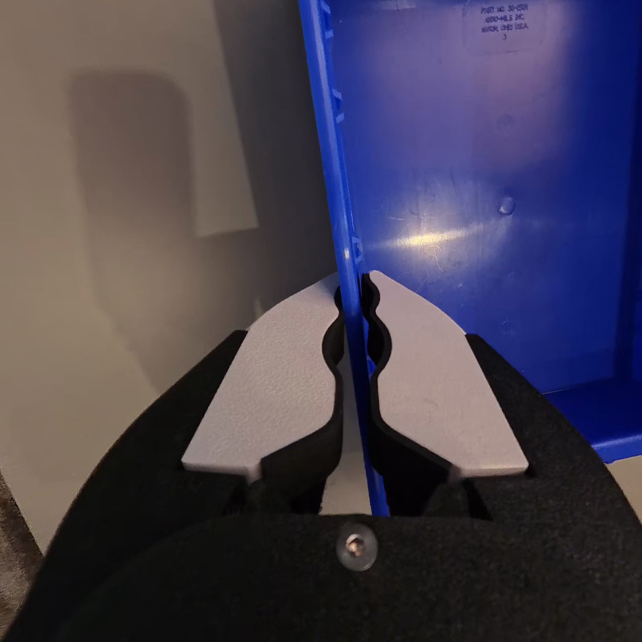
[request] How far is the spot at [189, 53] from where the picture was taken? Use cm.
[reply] The camera is 16.8 centimetres from the spot at [189, 53].
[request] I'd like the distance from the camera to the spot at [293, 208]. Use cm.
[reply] The camera is 19.2 centimetres from the spot at [293, 208].
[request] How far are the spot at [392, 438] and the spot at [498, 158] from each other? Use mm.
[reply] It comes to 180 millimetres.
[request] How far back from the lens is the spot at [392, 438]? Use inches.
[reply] I'd estimate 2.7 inches.
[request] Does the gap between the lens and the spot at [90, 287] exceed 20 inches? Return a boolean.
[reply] false
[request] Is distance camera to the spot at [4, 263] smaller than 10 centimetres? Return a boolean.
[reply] false
